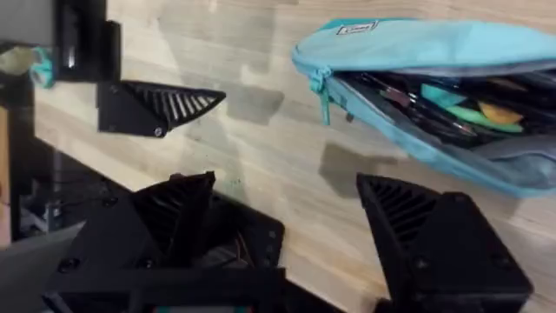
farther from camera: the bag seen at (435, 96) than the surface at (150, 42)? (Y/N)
N
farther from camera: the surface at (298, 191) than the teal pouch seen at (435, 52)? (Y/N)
Y
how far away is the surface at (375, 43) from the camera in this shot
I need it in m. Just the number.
0.246
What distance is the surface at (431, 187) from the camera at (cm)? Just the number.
30.9
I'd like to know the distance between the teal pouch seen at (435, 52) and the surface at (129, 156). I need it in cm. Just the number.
50.5
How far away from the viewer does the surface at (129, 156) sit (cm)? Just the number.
55.1
